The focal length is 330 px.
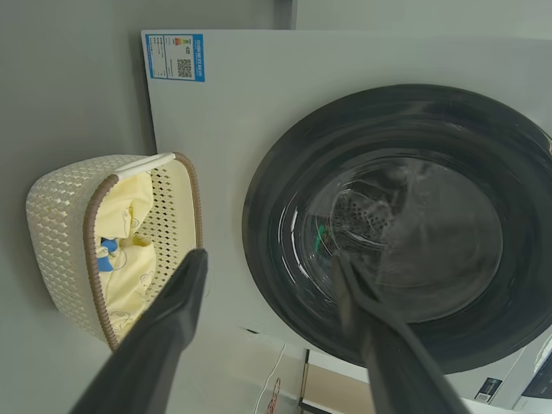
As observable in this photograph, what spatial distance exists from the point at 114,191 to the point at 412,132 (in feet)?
1.40

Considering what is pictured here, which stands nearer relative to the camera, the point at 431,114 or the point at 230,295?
the point at 431,114

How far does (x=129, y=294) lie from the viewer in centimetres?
53.2

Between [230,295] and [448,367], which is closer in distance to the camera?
[448,367]

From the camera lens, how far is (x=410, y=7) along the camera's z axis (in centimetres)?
81.7

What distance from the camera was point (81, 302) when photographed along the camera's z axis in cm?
40.2

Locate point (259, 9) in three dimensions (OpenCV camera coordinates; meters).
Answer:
(-0.049, -0.577, 0.957)

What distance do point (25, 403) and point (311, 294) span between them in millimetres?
498

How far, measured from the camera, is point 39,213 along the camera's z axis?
38.3 centimetres

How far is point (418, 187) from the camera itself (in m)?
0.51

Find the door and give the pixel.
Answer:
[541,245]

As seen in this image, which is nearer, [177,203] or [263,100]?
[263,100]

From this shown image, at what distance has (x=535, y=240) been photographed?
42.5 cm

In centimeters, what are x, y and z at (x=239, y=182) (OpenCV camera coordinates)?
(-6.3, -4.1, 55.6)

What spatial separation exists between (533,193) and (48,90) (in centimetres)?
64.9

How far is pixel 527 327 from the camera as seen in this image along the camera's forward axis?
1.519ft

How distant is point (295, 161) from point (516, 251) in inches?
12.76

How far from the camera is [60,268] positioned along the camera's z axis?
0.39 meters

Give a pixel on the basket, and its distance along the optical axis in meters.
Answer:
(62, 206), 0.362 meters
